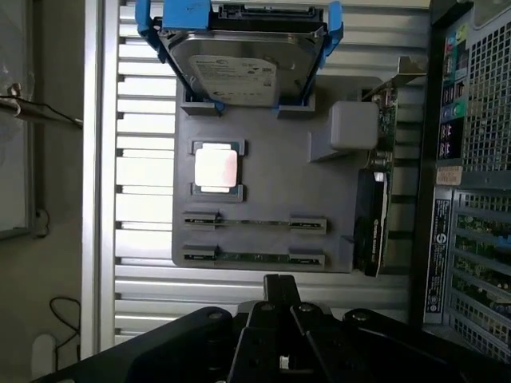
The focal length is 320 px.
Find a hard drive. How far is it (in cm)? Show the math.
Position in the image: (259, 56)
Edge pixels: (159, 52), (326, 55)
Size in the image = sqrt((326 - 159)^2 + (55 - 52)^2) = 167 px
Real size: about 10.9 cm
Distance = focal length * real size / size in the image = 320 * 10.9 / 167 = 20.9 cm
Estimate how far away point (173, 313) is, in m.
0.347
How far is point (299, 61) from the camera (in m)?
0.212
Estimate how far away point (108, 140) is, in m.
0.341
